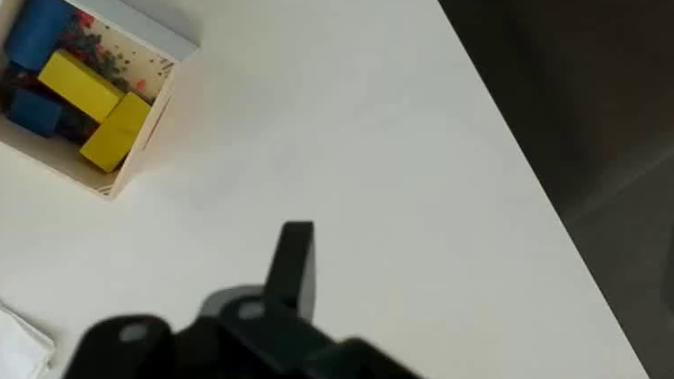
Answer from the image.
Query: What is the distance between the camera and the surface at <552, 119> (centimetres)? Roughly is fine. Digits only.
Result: 133
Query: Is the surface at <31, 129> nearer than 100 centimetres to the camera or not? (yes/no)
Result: yes
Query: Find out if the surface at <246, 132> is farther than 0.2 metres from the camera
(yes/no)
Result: yes
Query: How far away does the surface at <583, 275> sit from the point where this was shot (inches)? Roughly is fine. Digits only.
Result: 24
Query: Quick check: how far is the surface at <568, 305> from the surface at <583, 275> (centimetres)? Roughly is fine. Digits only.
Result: 3
